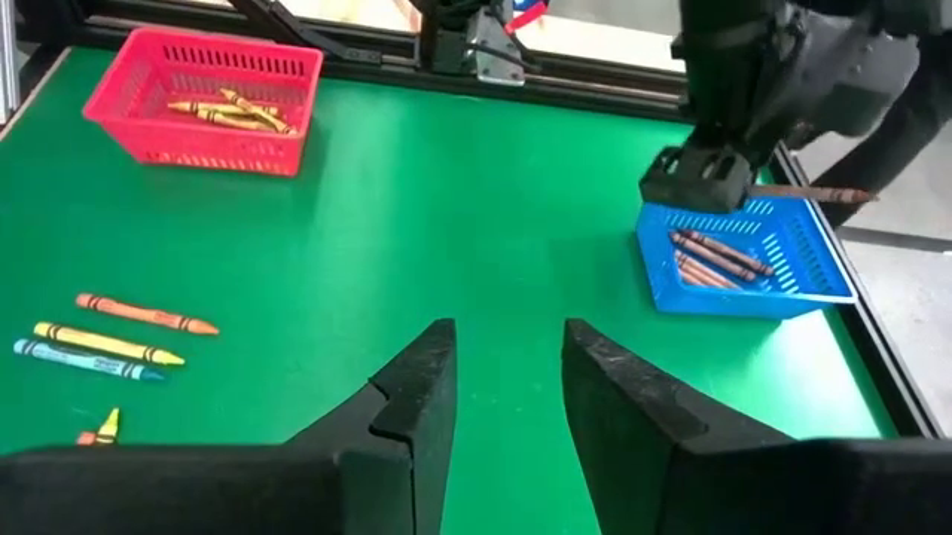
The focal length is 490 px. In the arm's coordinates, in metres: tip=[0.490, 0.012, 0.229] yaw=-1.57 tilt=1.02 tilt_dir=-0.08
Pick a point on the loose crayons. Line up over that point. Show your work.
Loose crayons: pixel (103, 344)
Where the gripper would land: (437, 523)
Error right in the image ≈ -0.220 m
Error up in the image ≈ 0.091 m
Image right, in the arm's axes = (cos(yaw), sin(yaw)) = (cos(-1.57), sin(-1.57)) = (0.001, -1.000)
Image up, in the arm's axes = (-sin(yaw), cos(yaw)) = (1.000, 0.001)
Move = error right × image right + error up × image up = -0.220 × (0.001, -1.000) + 0.091 × (1.000, 0.001) = (0.091, 0.220) m
New position = tip + move = (0.490, 0.012) + (0.091, 0.220) = (0.581, 0.232) m
Length of the move = √(0.091² + 0.220²) = 0.238 m
Lined up already (within 0.02 m)? 0.238 ≥ 0.02, so no
